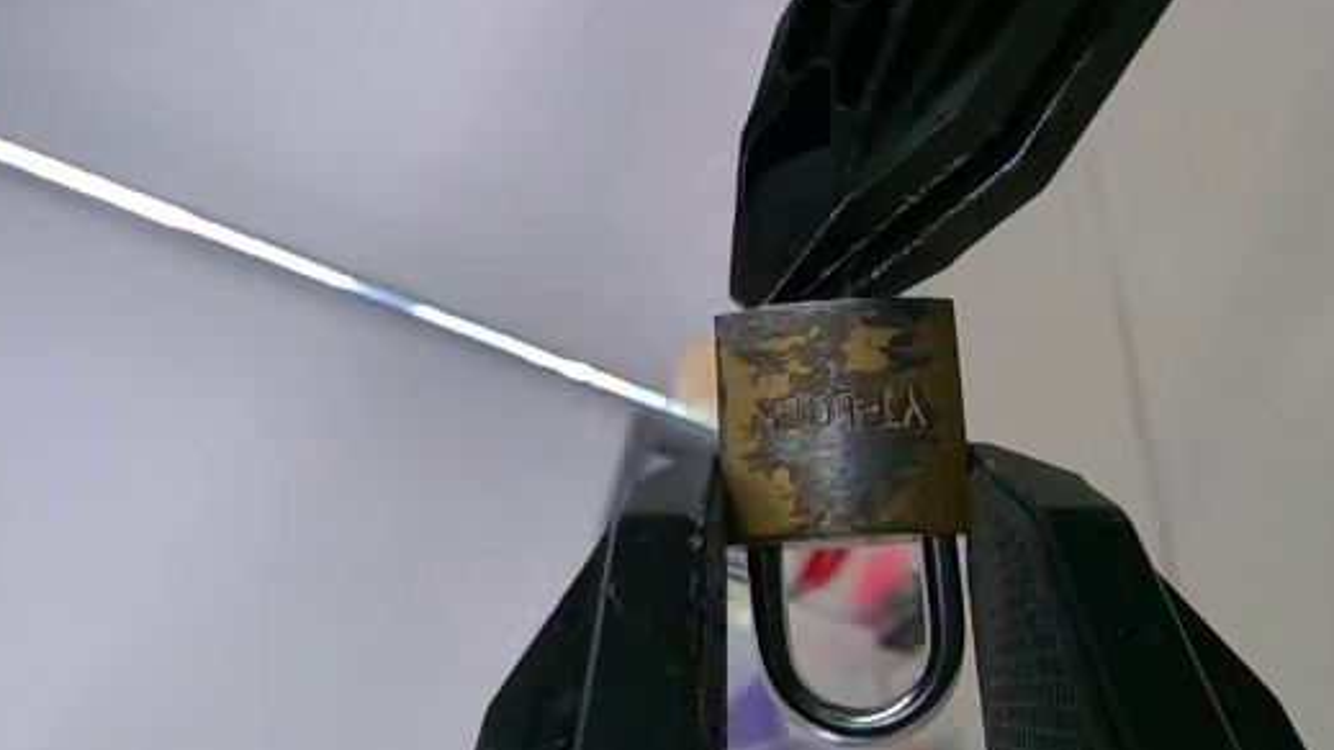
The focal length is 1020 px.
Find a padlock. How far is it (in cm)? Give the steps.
Location: (841, 404)
Endpoints: (838, 302), (855, 738)
Size in pixels = sqrt((855 - 838)^2 + (738 - 302)^2) = 436 px
Real size ≈ 4.7 cm
Depth = focal length * real size / size in pixels = 1020 * 4.7 / 436 = 11.0 cm
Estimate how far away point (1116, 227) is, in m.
0.445
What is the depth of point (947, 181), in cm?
10.4
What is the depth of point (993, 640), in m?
0.090
